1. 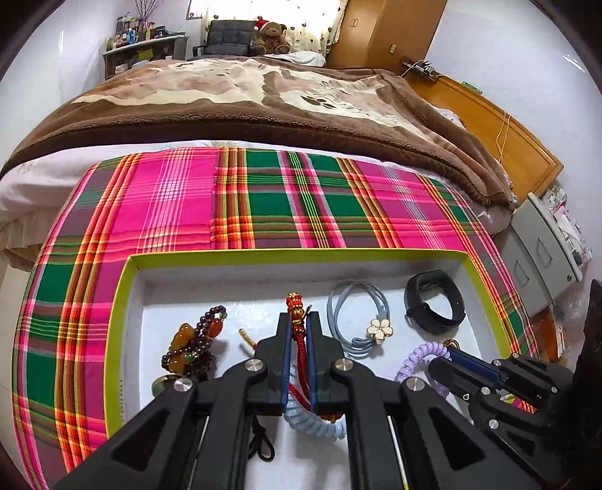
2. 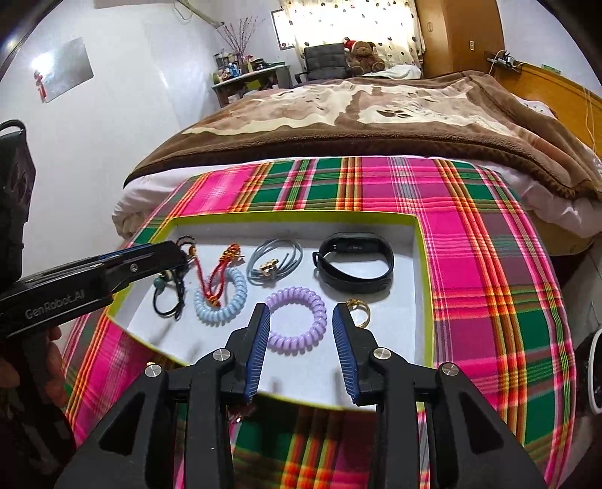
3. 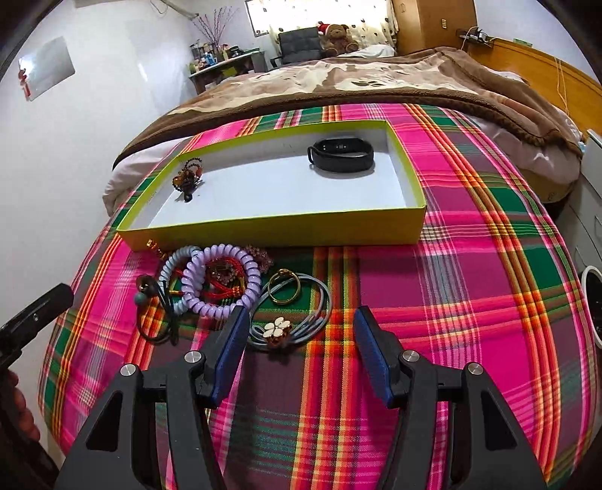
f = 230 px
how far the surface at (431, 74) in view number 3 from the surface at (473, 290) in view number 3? The 3D distance between the surface at (431, 74) in view number 3 and the surface at (473, 290) in view number 3 comes to 134.4 centimetres.
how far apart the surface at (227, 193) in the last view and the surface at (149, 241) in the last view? In the real scene, the surface at (227, 193) in the last view and the surface at (149, 241) in the last view are separated by 9.6 centimetres, point to point.
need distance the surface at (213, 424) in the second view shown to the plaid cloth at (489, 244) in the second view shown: The Euclidean distance from the surface at (213, 424) in the second view shown to the plaid cloth at (489, 244) in the second view shown measures 25.2 centimetres.
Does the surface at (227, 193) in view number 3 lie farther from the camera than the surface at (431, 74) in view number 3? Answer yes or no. No
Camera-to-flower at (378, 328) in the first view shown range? Measured from the camera, the flower at (378, 328) in the first view shown is 13.9 centimetres away.
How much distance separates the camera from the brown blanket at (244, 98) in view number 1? The brown blanket at (244, 98) in view number 1 is at a depth of 50.8 centimetres.
